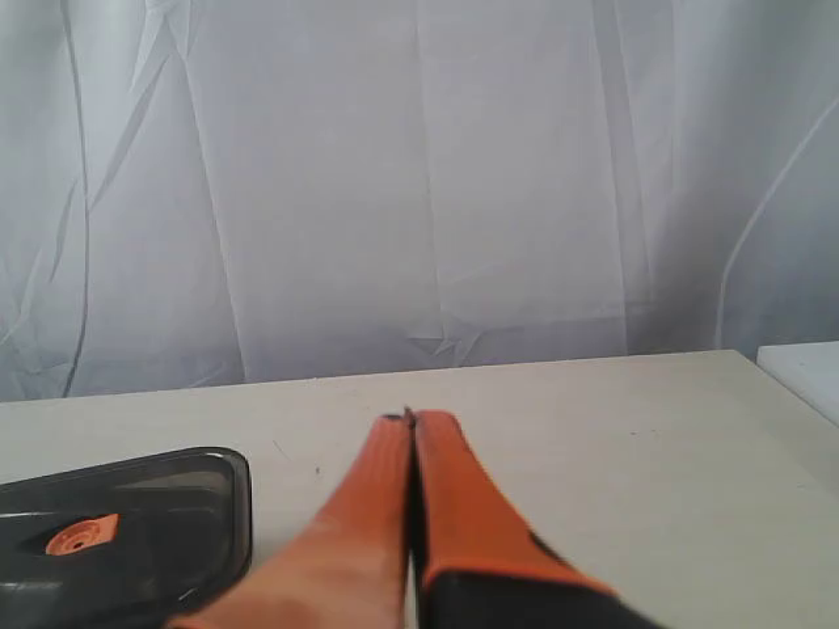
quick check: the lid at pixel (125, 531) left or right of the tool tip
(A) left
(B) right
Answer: A
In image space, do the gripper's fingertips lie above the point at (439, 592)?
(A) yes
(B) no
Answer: A
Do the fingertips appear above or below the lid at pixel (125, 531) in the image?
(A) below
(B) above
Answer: B
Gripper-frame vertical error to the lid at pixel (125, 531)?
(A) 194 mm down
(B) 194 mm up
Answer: A
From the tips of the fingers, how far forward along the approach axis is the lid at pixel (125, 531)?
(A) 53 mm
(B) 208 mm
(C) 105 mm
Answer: B
